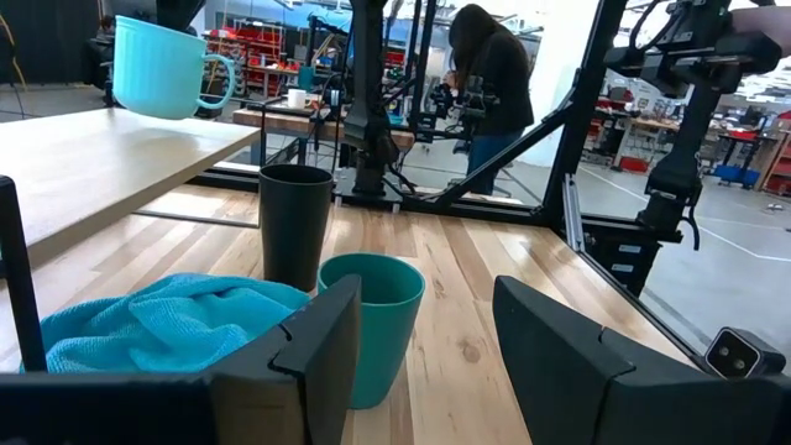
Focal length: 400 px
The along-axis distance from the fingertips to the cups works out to 5.2 in.
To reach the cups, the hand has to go left.
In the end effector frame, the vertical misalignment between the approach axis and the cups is 3.8 in down.
